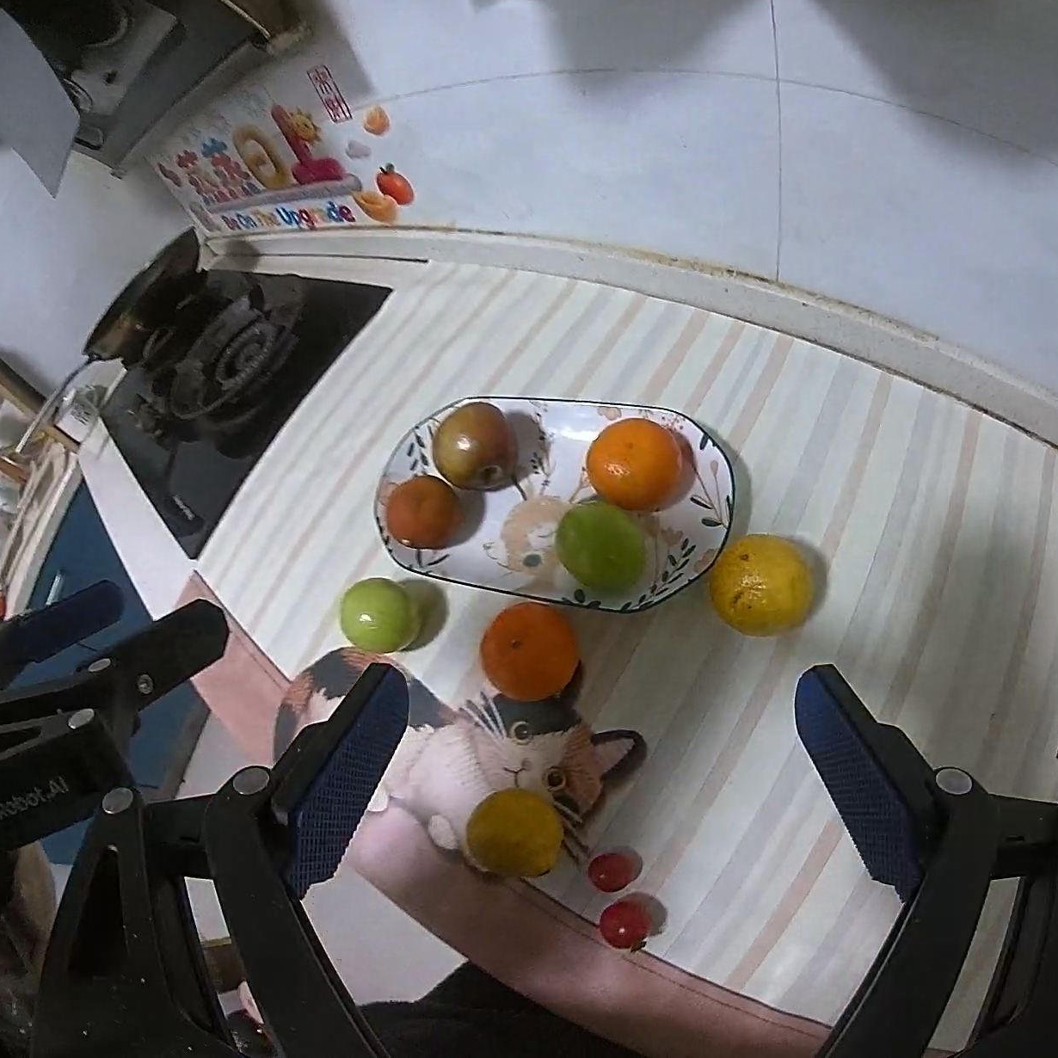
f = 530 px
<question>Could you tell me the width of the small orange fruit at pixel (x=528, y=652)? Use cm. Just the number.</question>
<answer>6.0</answer>
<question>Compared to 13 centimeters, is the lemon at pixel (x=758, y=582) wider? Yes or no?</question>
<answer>No</answer>
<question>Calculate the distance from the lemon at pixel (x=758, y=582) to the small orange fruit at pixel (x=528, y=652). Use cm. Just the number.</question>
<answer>14.1</answer>
